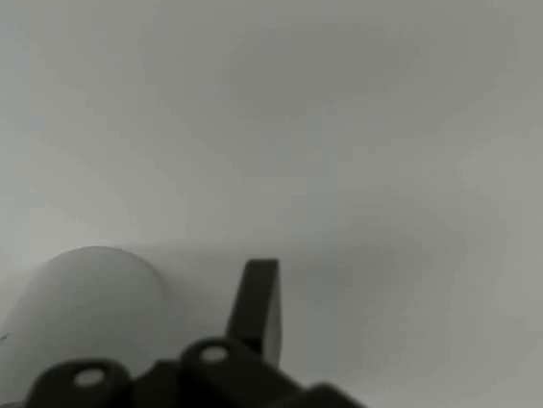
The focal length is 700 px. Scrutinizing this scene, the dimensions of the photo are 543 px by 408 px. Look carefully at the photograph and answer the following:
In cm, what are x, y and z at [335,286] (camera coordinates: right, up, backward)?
(3.5, -4.4, -37.5)

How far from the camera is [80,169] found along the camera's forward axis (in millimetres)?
338

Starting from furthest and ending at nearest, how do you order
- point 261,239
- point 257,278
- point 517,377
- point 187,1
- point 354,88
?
point 517,377 → point 261,239 → point 354,88 → point 187,1 → point 257,278

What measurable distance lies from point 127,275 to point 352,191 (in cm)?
11.6

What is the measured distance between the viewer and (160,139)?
336mm

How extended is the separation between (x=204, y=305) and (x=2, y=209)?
0.107 m

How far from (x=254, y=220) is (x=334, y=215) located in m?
0.041

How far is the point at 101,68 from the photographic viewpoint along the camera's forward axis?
32.1 cm

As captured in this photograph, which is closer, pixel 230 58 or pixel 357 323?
pixel 230 58

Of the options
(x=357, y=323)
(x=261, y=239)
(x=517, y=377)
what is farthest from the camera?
(x=517, y=377)

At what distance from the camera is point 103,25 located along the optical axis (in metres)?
0.314

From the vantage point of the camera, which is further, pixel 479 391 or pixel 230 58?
pixel 479 391

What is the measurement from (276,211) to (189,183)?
45 mm

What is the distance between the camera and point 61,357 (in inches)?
9.75

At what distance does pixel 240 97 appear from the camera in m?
0.331

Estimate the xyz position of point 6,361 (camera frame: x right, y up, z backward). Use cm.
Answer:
(-9.1, -5.4, -25.3)

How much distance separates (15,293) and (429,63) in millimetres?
230

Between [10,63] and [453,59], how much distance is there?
20.0 centimetres

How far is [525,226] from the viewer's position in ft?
1.219

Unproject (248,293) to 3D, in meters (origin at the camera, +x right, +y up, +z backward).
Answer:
(-0.004, -0.018, -0.141)

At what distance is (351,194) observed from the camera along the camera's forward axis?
0.356 metres

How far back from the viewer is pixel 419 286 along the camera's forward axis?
1.247ft
